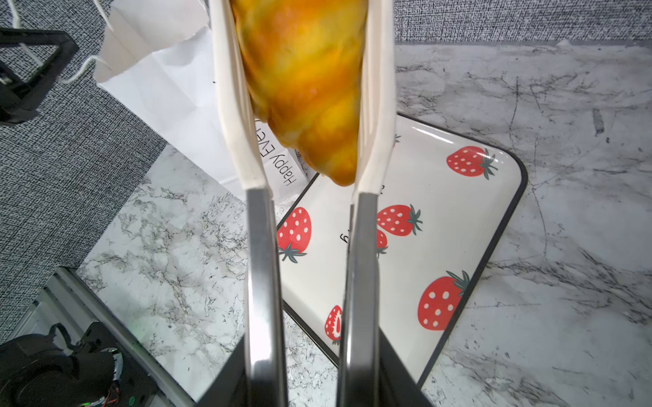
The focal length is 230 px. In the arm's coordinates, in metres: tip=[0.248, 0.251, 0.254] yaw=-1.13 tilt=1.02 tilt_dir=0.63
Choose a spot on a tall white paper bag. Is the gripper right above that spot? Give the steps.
Tall white paper bag: at (150, 72)
Spot straight below the gripper: (330, 329)
Offset right in the picture ≈ -0.150 m
Offset up in the picture ≈ 0.182 m
Picture right, in the arm's axes = (cos(yaw), sin(yaw)) = (cos(-1.13), sin(-1.13)) = (0.427, -0.904)
Picture up, in the arm's axes = (-sin(yaw), cos(yaw)) = (0.904, 0.427)
Move = offset right * picture right + offset up * picture up = -0.150 * (0.427, -0.904) + 0.182 * (0.904, 0.427) = (0.100, 0.213) m
New position = tip + move = (0.248, 0.251) + (0.100, 0.213) = (0.348, 0.464) m
Distance to move = sqrt(0.100^2 + 0.213^2) = 0.235 m
Lined up (within 0.02 m)? 0.235 >= 0.02, so no
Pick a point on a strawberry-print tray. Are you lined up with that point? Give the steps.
Strawberry-print tray: at (453, 187)
Spot straight below the gripper: (330, 329)
Offset right in the picture ≈ 0.134 m
Offset up in the picture ≈ 0.181 m
Picture right, in the arm's axes = (cos(yaw), sin(yaw)) = (cos(-1.13), sin(-1.13)) = (0.427, -0.904)
Picture up, in the arm's axes = (-sin(yaw), cos(yaw)) = (0.904, 0.427)
Move = offset right * picture right + offset up * picture up = 0.134 * (0.427, -0.904) + 0.181 * (0.904, 0.427) = (0.221, -0.044) m
New position = tip + move = (0.248, 0.251) + (0.221, -0.044) = (0.469, 0.207) m
Distance to move = sqrt(0.221^2 + (-0.044)^2) = 0.225 m
Lined up (within 0.02 m)? 0.225 >= 0.02, so no
